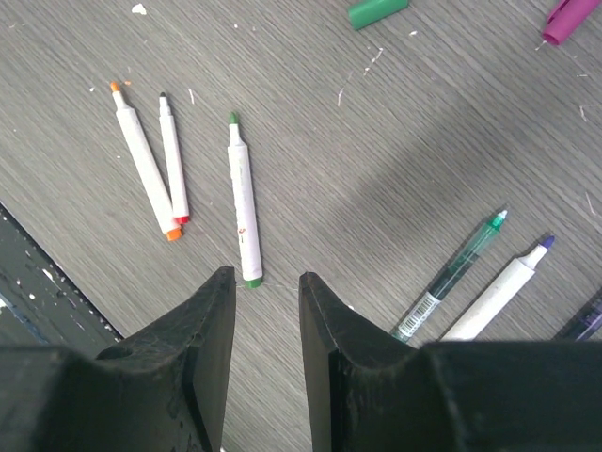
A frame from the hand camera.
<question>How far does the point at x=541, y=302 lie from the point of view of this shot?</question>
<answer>about 0.239 metres</answer>
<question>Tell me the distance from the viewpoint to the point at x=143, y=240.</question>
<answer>about 0.288 metres</answer>
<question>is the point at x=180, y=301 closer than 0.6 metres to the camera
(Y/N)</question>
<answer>Y</answer>
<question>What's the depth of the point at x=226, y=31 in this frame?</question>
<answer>about 0.246 metres</answer>
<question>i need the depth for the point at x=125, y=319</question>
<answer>about 0.305 metres</answer>
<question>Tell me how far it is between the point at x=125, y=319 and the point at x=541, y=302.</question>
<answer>about 0.282 metres</answer>
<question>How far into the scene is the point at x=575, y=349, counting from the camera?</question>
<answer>about 0.036 metres</answer>
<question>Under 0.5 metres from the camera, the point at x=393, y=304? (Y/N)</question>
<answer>Y</answer>
